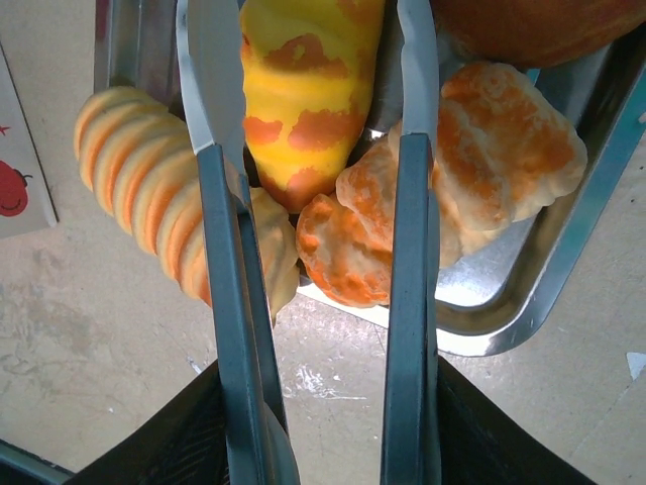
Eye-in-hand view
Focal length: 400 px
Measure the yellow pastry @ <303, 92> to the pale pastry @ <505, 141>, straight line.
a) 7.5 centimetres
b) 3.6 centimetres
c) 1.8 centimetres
a) 7.5 centimetres
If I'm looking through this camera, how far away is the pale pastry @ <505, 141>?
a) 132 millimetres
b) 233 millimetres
a) 132 millimetres
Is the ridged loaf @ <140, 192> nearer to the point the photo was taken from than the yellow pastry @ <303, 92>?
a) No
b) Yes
a) No
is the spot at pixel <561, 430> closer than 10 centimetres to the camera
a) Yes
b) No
b) No
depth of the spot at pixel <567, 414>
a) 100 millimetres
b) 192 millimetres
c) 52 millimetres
b) 192 millimetres
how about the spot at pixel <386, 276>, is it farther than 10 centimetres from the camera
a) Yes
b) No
a) Yes
